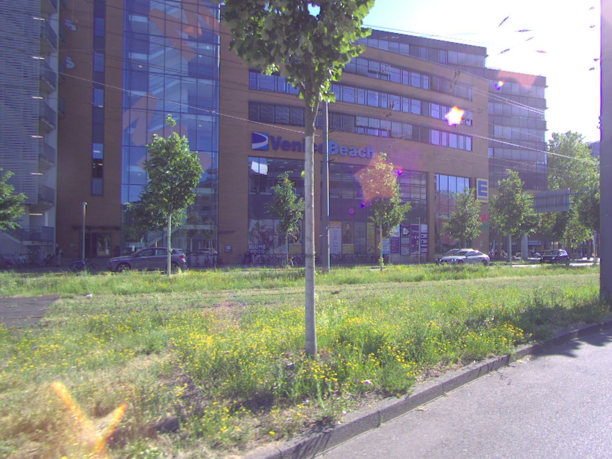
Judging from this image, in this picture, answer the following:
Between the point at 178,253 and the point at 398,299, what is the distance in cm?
1893

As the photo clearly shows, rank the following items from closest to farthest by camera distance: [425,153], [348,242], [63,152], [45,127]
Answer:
[45,127] → [63,152] → [348,242] → [425,153]

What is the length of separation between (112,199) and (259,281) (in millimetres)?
27837

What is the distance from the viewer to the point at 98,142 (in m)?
39.3

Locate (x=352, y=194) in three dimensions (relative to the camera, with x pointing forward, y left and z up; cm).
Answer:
(4600, -523, 377)

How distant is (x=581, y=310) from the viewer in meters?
7.71

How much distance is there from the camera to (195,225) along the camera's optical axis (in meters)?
37.1

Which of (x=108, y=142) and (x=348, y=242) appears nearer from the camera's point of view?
(x=108, y=142)

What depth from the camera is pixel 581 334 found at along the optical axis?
21.2 feet

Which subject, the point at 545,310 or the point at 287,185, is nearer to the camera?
the point at 545,310

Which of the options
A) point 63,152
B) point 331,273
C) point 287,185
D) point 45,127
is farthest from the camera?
point 63,152

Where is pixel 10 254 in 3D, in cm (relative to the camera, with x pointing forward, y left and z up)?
(3155, 2185, -181)

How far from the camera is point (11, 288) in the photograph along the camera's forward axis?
13.2 metres

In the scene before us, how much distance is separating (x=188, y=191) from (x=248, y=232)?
77.2 feet

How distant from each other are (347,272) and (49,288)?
36.2 feet

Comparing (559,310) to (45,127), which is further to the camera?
(45,127)

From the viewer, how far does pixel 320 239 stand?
4417 cm

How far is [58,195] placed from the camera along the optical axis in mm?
37612

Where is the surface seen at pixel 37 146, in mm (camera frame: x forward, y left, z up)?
(35238, 22122, 6612)

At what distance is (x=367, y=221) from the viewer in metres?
46.3

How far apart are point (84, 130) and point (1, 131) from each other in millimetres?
6321

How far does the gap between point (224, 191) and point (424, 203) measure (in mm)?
23888

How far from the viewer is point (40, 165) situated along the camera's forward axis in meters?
35.2
